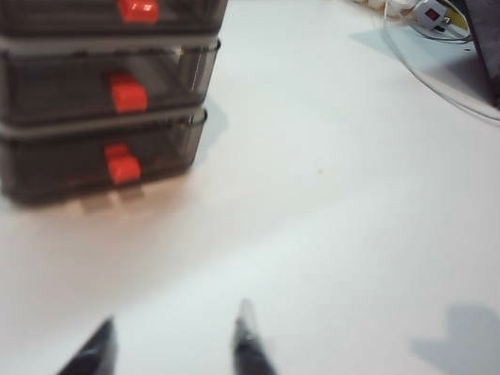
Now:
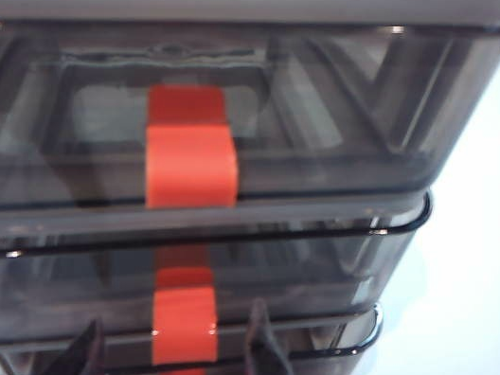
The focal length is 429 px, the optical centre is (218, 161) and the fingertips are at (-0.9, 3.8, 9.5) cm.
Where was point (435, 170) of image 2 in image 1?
[218, 26]
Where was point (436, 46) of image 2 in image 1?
out of view
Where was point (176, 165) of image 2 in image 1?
[135, 9]
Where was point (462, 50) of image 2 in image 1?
out of view
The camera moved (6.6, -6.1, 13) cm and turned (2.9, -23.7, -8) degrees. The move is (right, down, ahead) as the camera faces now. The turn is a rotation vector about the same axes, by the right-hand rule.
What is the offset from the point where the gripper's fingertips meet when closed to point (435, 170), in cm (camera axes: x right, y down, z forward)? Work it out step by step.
Match in image 1: (218, 26)
Lens distortion: small
Without the rotation = (218, 26) rotated by (-2.9, 23.7, 8) degrees = (424, 52)
Shift in y = 52 - 170 = -118 px
Pixels from centre = 52 - 161 = -109 px
Depth = (focal length × move down - pixels from centre × move ahead) / shift = (429 × (-6.1) - (-109) × 13) / (-118) = (-2616.9 - (-1417)) / (-118) = -1199.9 / (-118) = 10.2 cm
Right of the camera = (x - centre x) × depth / focal length = (435 - 218) × 10.2 / 429 = 5.2 cm
Down from the camera = (y - centre y) × depth / focal length = (170 - 161) × 10.2 / 429 = 0.2 cm
Offset = (right, down, depth) - fingertips = (5.2, 0.2, 10.2) - (-0.9, 3.8, 9.5) = (6.1, -3.6, 0.7) cm
Would closing now pinch that exact spot? no
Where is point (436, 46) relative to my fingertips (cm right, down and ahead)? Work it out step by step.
Match in image 1: out of view, so can't triangulate
Depth by eye ≈ 8.7 cm
Right of the camera = (x - centre x) × depth / focal length = (436 - 218) × 8.7 / 429 = 4.4 cm
Down from the camera = (y - centre y) × depth / focal length = (46 - 161) × 8.7 / 429 = -2.3 cm
Offset = (right, down, depth) - fingertips = (4.4, -2.3, 8.7) - (-0.9, 3.8, 9.5) = (5.3, -6.1, -0.8) cm
Would closing now pinch that exact spot? no
